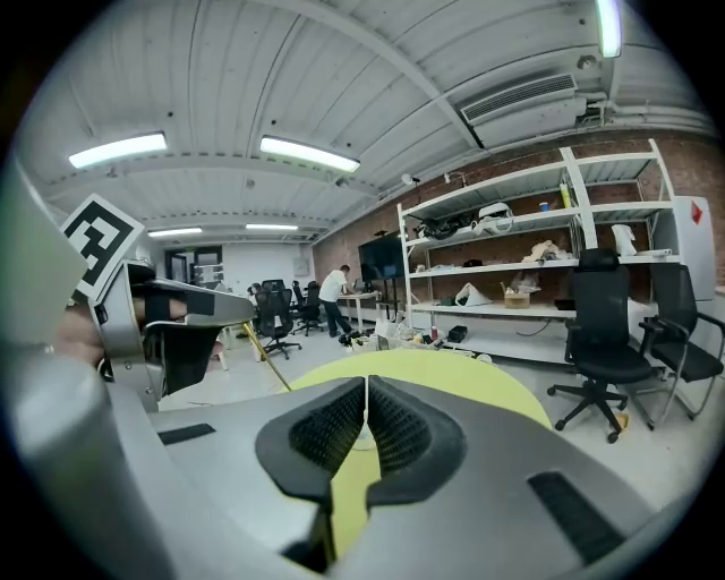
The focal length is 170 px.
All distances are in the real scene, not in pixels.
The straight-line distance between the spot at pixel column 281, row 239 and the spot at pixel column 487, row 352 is 6.82m.
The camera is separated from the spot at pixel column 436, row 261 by 2.77m.
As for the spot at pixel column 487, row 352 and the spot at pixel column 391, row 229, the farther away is the spot at pixel column 391, row 229.
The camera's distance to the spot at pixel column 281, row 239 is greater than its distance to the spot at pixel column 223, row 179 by 3.66m.
